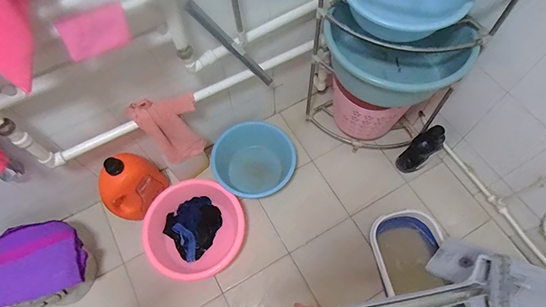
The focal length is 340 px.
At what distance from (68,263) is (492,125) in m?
1.595

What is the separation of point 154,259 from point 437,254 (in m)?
1.067

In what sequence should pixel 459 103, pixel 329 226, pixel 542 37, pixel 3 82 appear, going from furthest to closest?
1. pixel 329 226
2. pixel 459 103
3. pixel 542 37
4. pixel 3 82

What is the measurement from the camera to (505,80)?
3.506 ft

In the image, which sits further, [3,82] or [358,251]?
[358,251]

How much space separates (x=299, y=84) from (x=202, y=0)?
72.4cm

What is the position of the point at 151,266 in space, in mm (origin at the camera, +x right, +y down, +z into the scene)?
(-491, 458, 1384)

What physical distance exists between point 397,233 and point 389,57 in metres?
0.662

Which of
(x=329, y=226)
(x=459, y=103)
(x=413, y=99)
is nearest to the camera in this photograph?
(x=413, y=99)

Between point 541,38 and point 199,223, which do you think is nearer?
point 541,38

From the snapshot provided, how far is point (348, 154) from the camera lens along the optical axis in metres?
1.559

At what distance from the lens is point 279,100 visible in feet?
5.204

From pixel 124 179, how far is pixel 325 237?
0.818 metres

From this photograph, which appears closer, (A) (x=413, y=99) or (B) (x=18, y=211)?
(A) (x=413, y=99)

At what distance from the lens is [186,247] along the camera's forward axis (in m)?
1.419

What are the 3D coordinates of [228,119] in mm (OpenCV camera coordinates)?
(-192, -149, 1480)

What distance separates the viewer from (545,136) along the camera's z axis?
41.58 inches

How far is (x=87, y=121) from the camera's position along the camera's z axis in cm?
112.1

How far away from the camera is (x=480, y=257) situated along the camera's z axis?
816mm

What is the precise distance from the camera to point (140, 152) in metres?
1.375

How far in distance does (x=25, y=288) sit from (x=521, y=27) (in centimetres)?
176.3

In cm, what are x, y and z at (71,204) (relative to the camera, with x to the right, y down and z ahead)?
(-87.0, 22.2, 146.8)

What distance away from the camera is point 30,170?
1.188m
